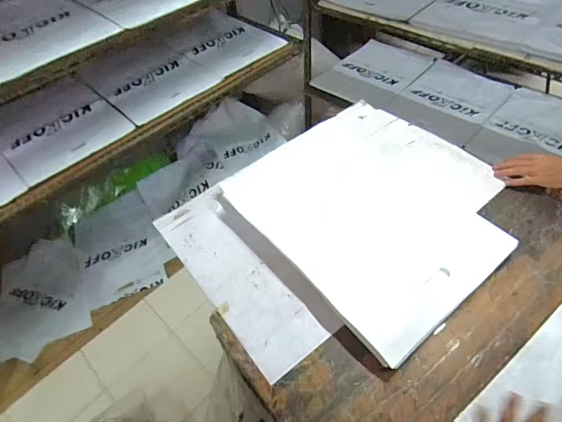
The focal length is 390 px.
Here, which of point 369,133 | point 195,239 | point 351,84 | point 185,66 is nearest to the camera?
point 195,239

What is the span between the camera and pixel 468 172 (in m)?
0.926

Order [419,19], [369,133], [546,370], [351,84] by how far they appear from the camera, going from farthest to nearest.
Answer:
1. [351,84]
2. [419,19]
3. [369,133]
4. [546,370]

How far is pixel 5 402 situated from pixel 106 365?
14.90 inches

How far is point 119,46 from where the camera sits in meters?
1.454

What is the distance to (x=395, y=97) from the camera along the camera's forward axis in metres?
1.763

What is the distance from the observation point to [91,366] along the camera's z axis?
1.602 meters

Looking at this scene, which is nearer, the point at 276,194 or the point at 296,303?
the point at 296,303

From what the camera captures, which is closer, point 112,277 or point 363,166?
point 363,166

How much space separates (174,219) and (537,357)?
760mm

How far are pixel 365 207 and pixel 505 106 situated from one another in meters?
1.114

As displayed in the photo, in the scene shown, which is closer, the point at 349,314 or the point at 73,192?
the point at 349,314

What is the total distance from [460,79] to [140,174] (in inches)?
66.73

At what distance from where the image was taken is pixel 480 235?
0.774 m

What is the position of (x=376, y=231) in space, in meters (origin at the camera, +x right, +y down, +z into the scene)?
(0.203, 0.043, 0.823)

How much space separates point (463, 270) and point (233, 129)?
170.6 cm

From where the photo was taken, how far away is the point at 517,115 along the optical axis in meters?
1.571

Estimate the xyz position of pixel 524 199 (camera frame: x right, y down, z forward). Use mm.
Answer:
(545, -27, 870)

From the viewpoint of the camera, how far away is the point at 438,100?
1.716m

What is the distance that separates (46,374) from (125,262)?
1.787 ft

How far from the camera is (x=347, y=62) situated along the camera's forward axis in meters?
2.012

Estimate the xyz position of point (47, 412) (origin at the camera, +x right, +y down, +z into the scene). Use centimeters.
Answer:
(-90.8, 78.2, 150.4)

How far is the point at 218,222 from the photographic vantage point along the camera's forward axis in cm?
88.9
